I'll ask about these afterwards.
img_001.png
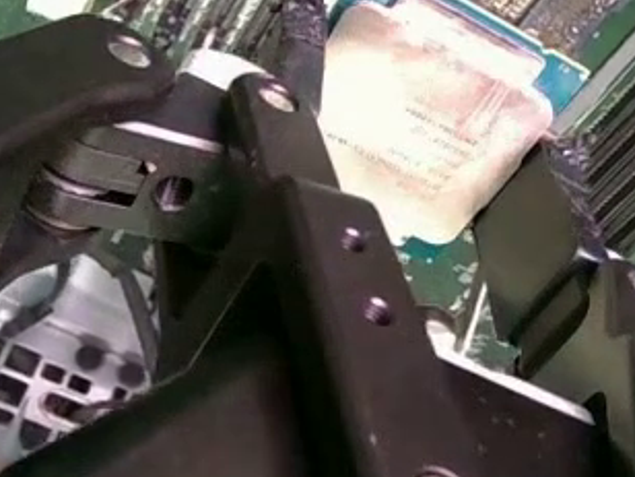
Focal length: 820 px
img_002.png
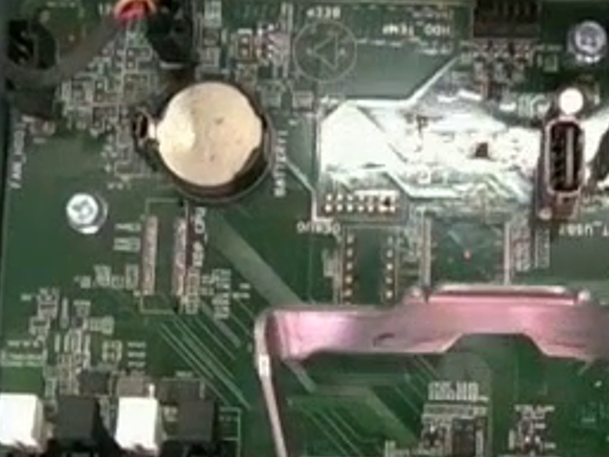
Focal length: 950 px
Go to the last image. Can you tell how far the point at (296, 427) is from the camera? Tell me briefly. The scene depth at the point at (296, 427) is 17.3 cm.
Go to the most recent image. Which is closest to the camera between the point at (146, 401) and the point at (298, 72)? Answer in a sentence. Between the point at (298, 72) and the point at (146, 401), the nearer to the camera turns out to be the point at (146, 401).
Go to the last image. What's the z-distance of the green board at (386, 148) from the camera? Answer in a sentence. The camera sees the green board at (386, 148) at a depth of 18.4 cm.
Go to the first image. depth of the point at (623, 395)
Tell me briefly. The scene depth at the point at (623, 395) is 9.2 cm.
